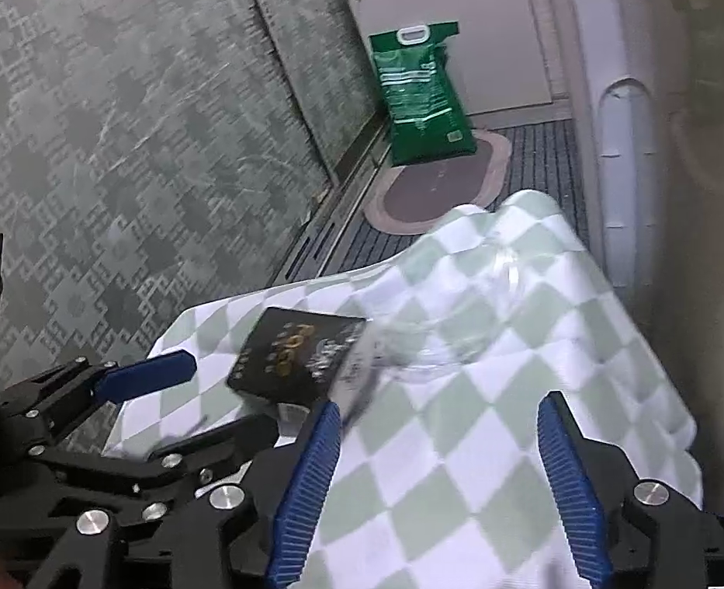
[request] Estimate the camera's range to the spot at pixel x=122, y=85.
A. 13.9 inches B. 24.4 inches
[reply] B. 24.4 inches
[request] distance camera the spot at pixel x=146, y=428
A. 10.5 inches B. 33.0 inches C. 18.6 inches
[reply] A. 10.5 inches
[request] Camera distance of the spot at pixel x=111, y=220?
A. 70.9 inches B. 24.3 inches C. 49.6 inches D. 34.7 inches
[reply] B. 24.3 inches
